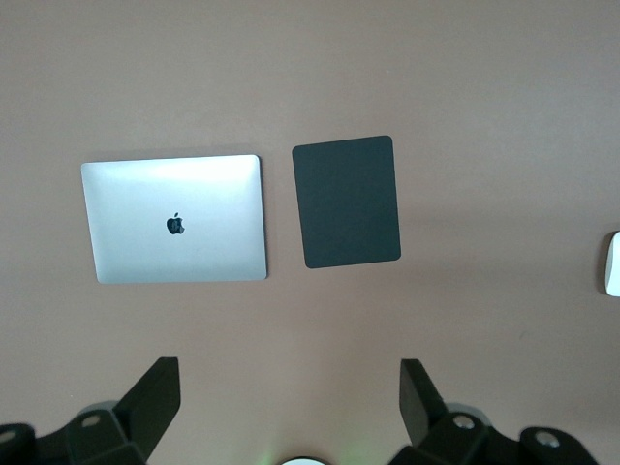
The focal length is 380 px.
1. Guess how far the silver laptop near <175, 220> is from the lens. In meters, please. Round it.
Maybe 0.64 meters.
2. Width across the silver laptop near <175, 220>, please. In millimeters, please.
Just about 210 millimeters.
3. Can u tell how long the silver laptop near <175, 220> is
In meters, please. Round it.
around 0.31 meters
